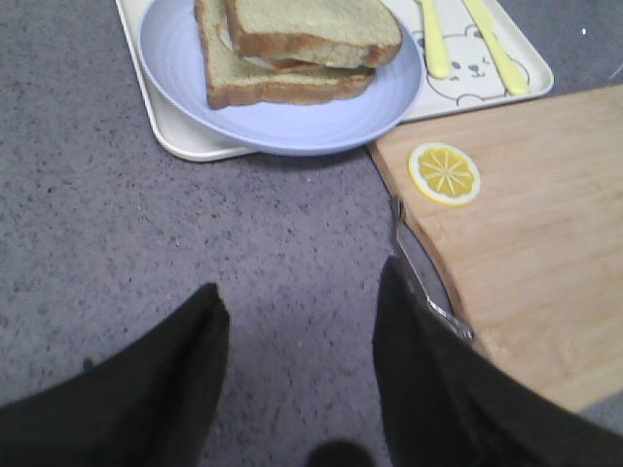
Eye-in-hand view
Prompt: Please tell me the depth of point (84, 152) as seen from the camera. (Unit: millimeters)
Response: 339 millimeters.

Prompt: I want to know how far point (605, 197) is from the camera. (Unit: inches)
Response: 15.3 inches.

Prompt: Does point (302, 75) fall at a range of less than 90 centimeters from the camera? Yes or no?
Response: Yes.

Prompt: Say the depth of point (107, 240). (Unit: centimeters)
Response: 30.8 centimeters.

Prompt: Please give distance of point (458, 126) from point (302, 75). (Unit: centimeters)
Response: 13.7 centimeters.

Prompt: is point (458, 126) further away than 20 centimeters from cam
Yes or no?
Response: Yes.

